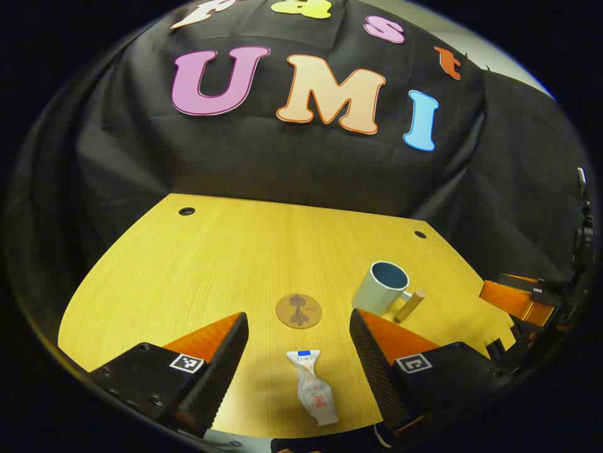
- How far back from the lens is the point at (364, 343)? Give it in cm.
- 10.1 cm.
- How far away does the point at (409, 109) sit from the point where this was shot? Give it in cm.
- 49.4 cm.
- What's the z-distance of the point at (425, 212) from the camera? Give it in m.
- 0.728 m.
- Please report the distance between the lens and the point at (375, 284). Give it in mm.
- 276 mm.
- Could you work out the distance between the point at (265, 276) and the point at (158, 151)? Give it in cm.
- 58.3 cm.
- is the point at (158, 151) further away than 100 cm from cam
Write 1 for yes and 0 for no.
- 0
